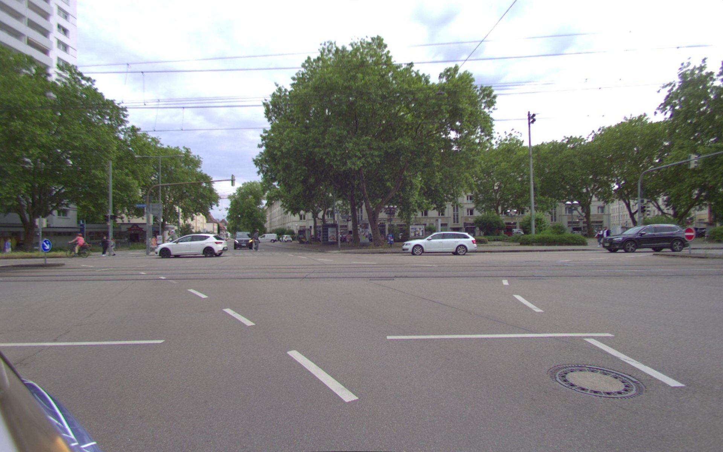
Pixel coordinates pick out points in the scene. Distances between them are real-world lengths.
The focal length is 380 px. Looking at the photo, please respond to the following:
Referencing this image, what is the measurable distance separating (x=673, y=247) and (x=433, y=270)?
18.9m

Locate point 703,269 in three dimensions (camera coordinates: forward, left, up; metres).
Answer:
(11.72, -10.86, -1.36)

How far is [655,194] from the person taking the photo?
5349 centimetres

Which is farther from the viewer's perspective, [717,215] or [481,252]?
[717,215]

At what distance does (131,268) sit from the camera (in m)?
17.2

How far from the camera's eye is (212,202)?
68.8 meters

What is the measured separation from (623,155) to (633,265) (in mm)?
54778

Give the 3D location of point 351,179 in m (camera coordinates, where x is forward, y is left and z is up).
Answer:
(45.04, 0.55, 5.21)

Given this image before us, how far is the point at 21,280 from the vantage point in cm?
1292

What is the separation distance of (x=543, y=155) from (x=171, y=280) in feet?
210

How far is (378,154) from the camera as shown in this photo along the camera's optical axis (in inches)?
1175

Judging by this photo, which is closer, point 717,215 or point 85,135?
point 85,135

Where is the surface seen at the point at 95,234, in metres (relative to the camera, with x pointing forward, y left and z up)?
(67.50, 46.80, -1.62)

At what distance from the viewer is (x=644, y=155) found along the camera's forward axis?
54.6m

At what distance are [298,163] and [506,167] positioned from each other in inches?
1378

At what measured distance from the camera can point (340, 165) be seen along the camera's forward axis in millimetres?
30877

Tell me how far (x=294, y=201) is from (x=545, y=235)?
45.3m

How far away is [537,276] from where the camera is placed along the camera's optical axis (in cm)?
1056

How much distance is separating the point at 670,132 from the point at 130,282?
64.6m

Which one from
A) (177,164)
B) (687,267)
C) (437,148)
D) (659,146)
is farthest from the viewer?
(177,164)

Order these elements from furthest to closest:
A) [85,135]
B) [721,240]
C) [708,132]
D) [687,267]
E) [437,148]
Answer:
[708,132]
[85,135]
[721,240]
[437,148]
[687,267]

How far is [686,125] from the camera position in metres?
46.7

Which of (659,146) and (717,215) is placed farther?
(717,215)
